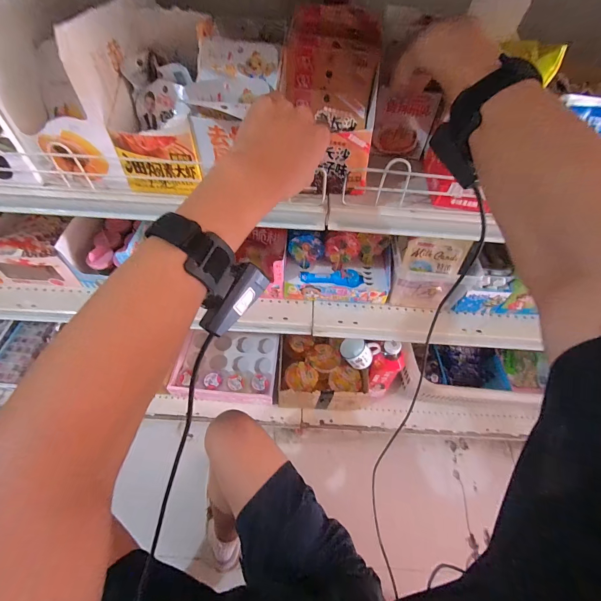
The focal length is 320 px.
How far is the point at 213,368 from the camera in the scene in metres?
1.02

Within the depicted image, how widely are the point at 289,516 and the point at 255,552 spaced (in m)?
0.09

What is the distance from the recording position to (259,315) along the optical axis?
25.27 inches

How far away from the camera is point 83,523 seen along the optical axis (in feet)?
0.55

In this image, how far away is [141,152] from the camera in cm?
36.2

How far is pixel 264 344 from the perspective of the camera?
1.05 m

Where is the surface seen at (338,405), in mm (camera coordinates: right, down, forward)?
(109, 305, 918)

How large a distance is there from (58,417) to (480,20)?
579 millimetres

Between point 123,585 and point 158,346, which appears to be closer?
point 158,346

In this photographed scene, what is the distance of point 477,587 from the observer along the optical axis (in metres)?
0.25

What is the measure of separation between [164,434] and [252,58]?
1.06 metres

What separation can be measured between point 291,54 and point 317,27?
0.140 feet

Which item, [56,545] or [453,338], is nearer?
[56,545]

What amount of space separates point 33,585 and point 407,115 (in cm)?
57.1

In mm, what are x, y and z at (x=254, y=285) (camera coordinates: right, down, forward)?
(-41, -13, 280)

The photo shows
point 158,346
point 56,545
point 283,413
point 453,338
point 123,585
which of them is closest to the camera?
point 56,545

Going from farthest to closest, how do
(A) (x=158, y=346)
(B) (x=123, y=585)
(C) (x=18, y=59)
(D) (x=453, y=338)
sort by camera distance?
(D) (x=453, y=338), (B) (x=123, y=585), (C) (x=18, y=59), (A) (x=158, y=346)

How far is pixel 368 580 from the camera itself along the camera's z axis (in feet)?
1.83

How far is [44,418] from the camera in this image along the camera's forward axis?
0.17m

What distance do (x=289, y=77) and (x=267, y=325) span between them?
410 mm

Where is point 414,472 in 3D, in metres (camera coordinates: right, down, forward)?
(0.354, 0.535, 0.979)

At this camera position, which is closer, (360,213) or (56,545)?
(56,545)

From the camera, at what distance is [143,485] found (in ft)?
3.21
